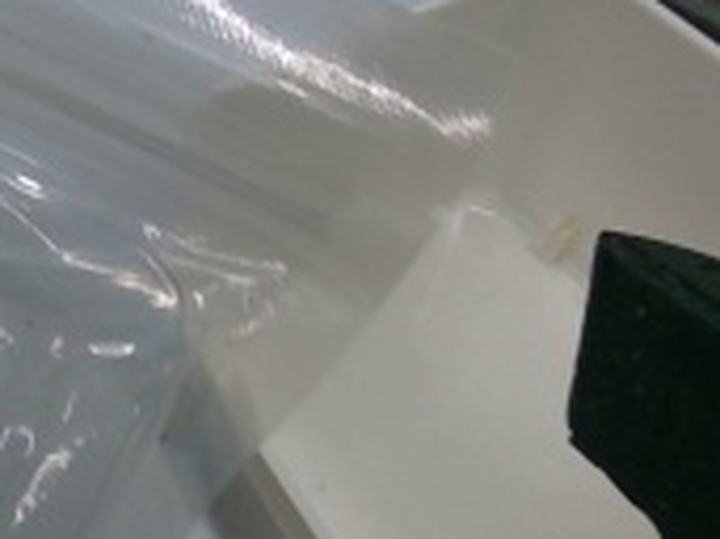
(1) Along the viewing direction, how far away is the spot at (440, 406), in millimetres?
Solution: Approximately 276 millimetres.
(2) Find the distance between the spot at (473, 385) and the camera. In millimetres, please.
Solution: Approximately 282 millimetres.
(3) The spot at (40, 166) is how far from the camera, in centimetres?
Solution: Roughly 30.1 centimetres.
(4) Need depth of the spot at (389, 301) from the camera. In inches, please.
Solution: The spot at (389, 301) sits about 11.6 inches away.
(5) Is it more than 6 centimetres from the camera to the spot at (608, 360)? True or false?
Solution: True
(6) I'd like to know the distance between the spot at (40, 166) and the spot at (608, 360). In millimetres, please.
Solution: My estimate is 245 millimetres.
